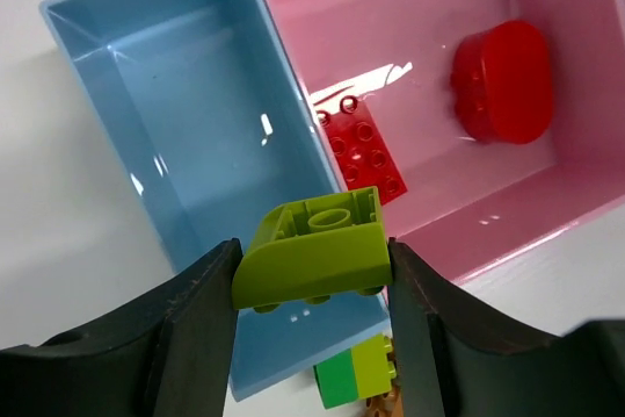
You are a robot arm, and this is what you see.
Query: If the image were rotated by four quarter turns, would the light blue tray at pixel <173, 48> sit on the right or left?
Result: left
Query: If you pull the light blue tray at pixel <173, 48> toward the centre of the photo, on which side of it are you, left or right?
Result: right
